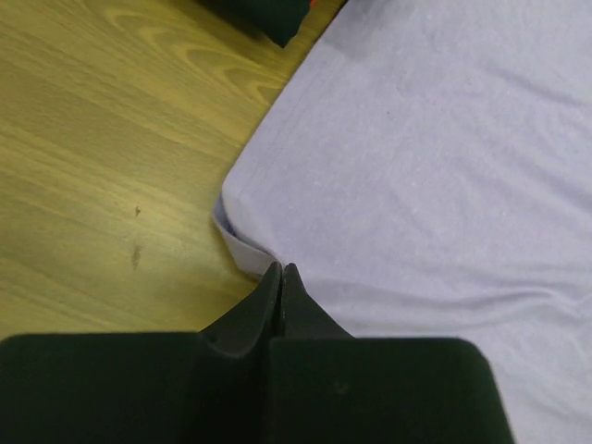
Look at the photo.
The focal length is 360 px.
Pixel x=555, y=277 vs pixel x=123, y=177: how much deeper into the scene is the first?
a. 3.1 inches
b. 4.4 inches
a
Range to pixel x=399, y=252?
a. 9.9 inches
b. 4.6 inches
c. 2.2 inches
a
Estimate the distance from the camera to pixel x=182, y=147.
a. 5.3 inches
b. 8.7 inches
c. 3.2 inches
d. 2.0 inches
b
Estimate depth: pixel x=557, y=384.
a. 16.0 inches
b. 7.4 inches
c. 10.9 inches
c
How much farther from the camera is pixel x=513, y=390 than pixel x=42, y=159?
a. 2.6 inches
b. 1.4 inches
a
